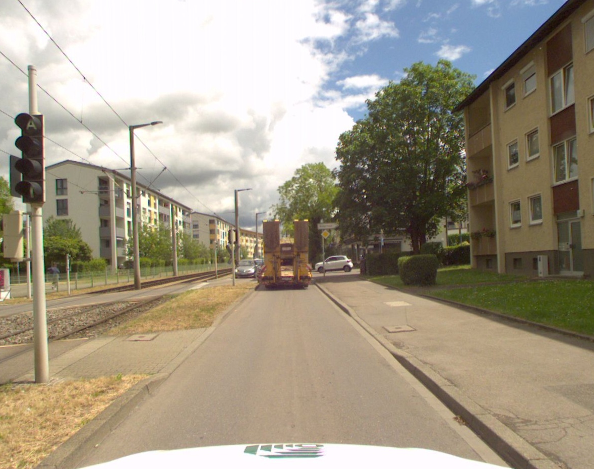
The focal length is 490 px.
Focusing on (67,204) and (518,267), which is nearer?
(518,267)

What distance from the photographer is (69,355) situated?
25.3 feet

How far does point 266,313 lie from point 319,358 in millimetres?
6579

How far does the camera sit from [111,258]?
68208mm

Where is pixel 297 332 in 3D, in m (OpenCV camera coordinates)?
(-0.02, 2.00, 9.92)

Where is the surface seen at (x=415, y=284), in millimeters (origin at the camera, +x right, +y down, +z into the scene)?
(4798, 2080, 20232)

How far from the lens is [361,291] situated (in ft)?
64.8

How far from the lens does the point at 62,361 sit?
7264 mm

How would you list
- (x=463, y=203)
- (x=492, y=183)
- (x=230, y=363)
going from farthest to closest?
(x=463, y=203) → (x=492, y=183) → (x=230, y=363)

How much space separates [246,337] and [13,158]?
5317mm

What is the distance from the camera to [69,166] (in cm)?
6492

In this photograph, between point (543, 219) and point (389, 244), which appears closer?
point (543, 219)

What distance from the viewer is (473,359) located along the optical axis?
645 centimetres

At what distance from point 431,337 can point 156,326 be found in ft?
19.4

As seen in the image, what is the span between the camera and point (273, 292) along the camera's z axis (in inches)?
897

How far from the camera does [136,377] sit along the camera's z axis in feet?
19.2

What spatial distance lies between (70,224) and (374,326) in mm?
63089

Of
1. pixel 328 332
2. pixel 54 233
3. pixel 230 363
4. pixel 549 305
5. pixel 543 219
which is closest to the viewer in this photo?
pixel 230 363

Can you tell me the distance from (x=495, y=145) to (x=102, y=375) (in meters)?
23.2

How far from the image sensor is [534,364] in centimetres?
605

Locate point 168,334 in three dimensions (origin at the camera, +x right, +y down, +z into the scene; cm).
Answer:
(-268, 206, 991)

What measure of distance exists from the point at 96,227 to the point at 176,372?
6333 cm

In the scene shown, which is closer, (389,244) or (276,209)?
(389,244)
